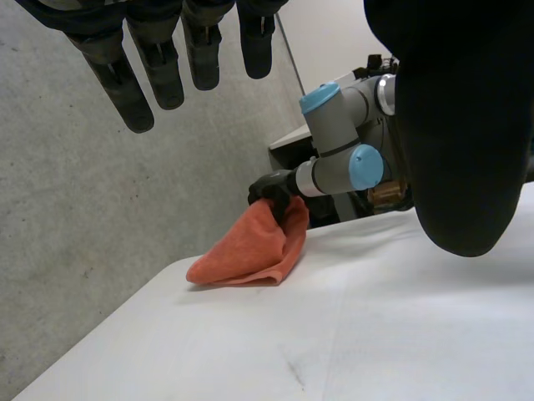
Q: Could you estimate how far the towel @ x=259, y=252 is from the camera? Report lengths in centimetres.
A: It's 58.1 centimetres away.
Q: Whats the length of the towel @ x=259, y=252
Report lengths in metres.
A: I'd say 0.213 metres.
